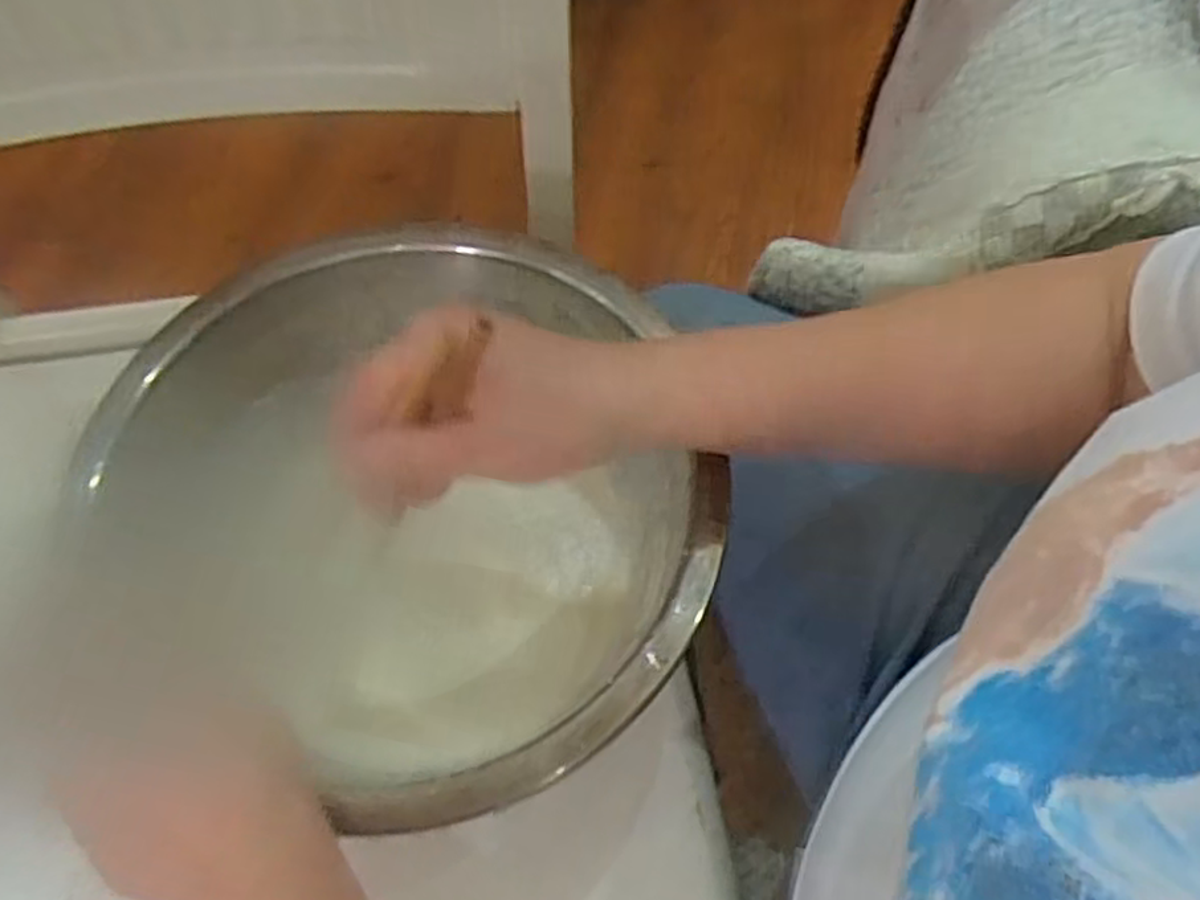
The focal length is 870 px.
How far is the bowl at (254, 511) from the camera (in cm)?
40.7
